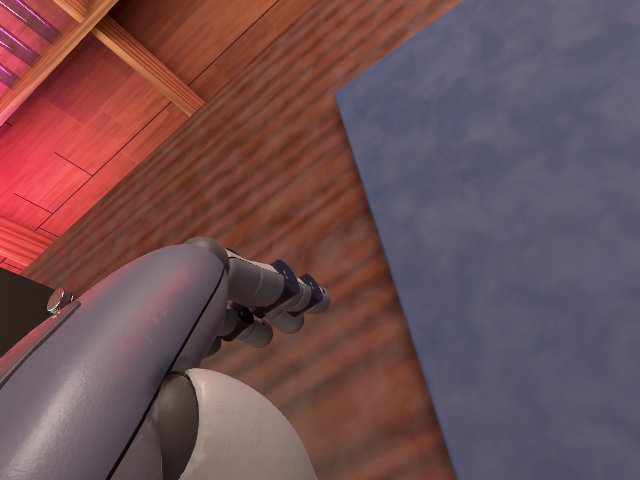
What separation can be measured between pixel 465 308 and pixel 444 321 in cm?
2.3

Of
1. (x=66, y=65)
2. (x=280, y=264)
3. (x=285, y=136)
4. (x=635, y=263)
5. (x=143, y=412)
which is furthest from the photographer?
(x=66, y=65)

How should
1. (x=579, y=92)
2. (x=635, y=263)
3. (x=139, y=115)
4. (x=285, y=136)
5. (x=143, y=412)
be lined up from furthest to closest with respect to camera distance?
(x=139, y=115) > (x=285, y=136) > (x=579, y=92) > (x=635, y=263) > (x=143, y=412)

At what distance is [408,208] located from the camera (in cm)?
53.1

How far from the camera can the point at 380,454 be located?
44.5 centimetres

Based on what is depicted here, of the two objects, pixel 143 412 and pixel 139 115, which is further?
pixel 139 115

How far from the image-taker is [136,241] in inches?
36.81

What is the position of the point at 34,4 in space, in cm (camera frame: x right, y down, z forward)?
(-121.2, -100.0, 200.3)

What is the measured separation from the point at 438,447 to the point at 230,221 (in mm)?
488

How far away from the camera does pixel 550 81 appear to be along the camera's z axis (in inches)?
19.68

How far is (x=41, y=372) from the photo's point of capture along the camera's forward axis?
81 millimetres

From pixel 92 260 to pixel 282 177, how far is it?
1.711 feet

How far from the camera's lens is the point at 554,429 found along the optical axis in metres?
0.349

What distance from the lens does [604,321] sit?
363mm

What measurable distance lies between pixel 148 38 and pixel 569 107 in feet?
7.209

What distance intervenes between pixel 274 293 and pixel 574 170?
0.375 meters

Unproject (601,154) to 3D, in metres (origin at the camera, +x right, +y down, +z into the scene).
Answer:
(0.256, -0.078, 0.429)

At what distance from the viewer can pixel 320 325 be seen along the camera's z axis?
561 millimetres

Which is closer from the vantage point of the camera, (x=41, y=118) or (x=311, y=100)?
(x=311, y=100)

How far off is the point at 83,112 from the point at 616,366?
256.3 cm

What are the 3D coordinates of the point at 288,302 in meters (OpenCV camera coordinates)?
(-0.012, 0.025, 0.187)

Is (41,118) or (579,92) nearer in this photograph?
(579,92)

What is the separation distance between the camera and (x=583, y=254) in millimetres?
396
